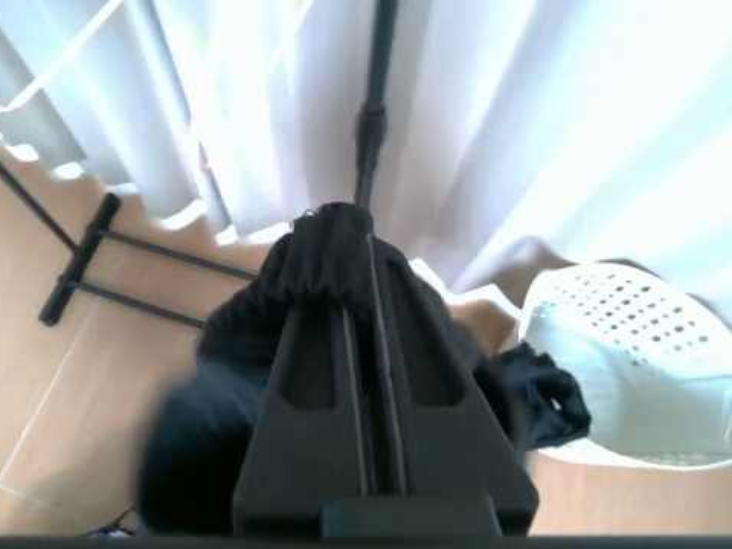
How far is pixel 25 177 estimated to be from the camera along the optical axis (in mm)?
1437

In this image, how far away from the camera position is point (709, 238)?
89.1 centimetres

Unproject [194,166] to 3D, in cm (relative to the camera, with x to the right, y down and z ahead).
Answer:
(-37.3, -23.5, 106.6)

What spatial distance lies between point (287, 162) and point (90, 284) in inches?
27.98

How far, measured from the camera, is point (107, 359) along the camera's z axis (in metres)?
1.23

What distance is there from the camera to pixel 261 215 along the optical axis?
4.224 feet

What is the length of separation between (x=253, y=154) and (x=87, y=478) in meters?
0.84

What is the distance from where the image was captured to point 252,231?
1349 millimetres

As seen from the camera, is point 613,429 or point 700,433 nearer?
point 700,433

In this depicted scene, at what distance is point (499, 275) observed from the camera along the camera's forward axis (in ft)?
4.15

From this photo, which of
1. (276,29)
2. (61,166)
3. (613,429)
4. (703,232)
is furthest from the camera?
(61,166)

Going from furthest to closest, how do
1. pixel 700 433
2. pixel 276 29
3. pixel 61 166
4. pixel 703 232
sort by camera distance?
pixel 61 166 > pixel 700 433 > pixel 703 232 > pixel 276 29

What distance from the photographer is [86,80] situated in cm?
90.4

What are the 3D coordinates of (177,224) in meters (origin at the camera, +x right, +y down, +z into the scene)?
(-0.543, -0.143, 1.409)

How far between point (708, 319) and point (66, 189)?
5.395ft

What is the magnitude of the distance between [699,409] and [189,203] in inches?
50.90

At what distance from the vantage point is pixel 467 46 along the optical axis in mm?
710

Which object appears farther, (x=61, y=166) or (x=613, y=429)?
(x=61, y=166)

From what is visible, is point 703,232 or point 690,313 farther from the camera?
point 690,313

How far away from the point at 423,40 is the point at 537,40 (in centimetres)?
14.8

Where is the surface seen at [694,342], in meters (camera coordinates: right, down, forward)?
(0.664, 0.138, 1.081)

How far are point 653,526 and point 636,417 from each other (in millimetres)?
246

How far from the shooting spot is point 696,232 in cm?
88.9
